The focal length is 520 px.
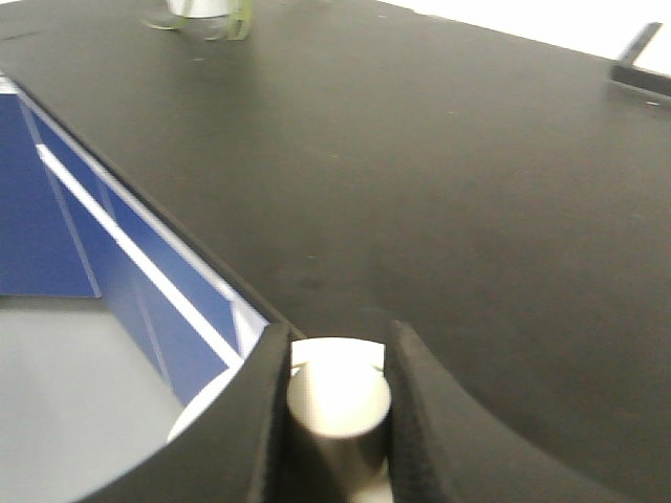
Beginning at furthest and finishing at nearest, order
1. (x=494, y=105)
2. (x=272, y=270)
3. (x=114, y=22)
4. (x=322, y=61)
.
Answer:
(x=114, y=22)
(x=322, y=61)
(x=494, y=105)
(x=272, y=270)

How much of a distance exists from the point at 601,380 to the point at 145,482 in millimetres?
368

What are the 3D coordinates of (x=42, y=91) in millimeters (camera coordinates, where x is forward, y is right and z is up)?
(784, -441, 215)

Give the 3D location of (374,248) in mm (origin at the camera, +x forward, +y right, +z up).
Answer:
(476, 37, -14)

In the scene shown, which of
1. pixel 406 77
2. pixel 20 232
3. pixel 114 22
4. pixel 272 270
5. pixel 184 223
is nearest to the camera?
pixel 272 270

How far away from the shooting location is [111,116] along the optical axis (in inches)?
27.96

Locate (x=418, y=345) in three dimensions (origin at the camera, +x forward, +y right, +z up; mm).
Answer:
(105, 17, -23)

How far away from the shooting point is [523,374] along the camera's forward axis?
363mm

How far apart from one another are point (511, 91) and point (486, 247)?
382mm

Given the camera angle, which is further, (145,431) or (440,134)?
(145,431)

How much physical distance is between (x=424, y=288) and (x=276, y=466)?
35.3cm

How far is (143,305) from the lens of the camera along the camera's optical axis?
101.7cm

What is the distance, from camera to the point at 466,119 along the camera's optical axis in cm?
68.8

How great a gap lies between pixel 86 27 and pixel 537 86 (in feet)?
2.790

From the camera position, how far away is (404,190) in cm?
55.4

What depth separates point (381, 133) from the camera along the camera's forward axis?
2.168ft

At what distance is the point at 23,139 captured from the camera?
1129mm

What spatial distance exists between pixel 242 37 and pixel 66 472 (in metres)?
0.975

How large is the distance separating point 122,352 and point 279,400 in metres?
1.404

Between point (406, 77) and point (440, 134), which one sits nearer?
point (440, 134)

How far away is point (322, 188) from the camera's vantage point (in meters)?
0.561

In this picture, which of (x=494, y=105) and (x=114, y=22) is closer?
(x=494, y=105)

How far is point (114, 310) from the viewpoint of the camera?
135.3 cm
